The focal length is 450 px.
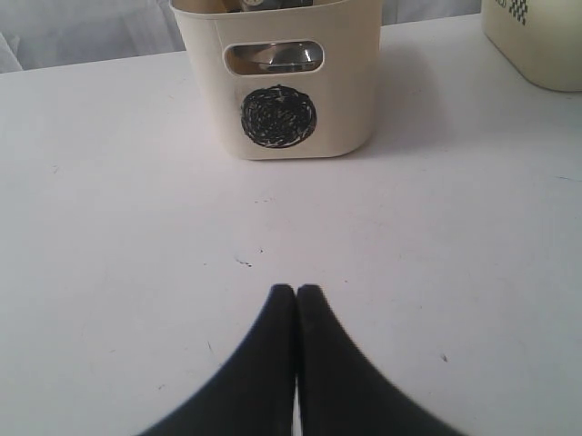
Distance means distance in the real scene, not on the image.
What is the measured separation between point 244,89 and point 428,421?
340 mm

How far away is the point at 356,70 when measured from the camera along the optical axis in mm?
365

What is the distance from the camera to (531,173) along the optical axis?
0.377 meters

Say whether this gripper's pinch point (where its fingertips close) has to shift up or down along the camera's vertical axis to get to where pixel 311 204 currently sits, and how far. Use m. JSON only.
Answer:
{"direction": "up", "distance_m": 0.026}

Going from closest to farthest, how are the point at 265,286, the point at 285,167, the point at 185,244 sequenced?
the point at 265,286
the point at 185,244
the point at 285,167

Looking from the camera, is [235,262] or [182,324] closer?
[182,324]

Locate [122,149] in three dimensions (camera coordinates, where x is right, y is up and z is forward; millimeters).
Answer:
(-180, 52, 484)

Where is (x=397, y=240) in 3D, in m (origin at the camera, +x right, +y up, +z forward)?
(0.081, -0.031, 0.333)

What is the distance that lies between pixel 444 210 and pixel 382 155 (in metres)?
0.089

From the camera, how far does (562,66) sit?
0.442 metres

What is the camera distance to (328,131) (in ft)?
1.312

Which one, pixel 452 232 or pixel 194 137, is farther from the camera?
pixel 194 137

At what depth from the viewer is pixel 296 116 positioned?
389 millimetres

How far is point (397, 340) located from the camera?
0.268 metres

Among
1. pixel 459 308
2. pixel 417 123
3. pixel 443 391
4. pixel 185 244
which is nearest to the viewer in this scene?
pixel 443 391

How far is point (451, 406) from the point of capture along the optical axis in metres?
0.234

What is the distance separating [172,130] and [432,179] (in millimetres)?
287

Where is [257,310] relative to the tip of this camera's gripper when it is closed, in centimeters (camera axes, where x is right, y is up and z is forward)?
(-2.3, -4.2, 17.7)

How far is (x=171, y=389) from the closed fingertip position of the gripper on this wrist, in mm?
175

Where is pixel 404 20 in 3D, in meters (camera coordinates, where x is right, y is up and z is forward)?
(0.185, 0.286, 0.727)

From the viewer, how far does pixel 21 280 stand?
34.5 cm

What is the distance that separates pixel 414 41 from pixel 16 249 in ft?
1.741

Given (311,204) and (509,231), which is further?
(311,204)

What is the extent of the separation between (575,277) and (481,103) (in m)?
0.237

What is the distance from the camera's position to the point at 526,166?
1.262 feet

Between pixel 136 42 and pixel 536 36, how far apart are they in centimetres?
59.0

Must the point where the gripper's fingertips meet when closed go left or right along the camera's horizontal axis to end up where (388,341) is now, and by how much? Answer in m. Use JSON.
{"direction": "right", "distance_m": 0.057}
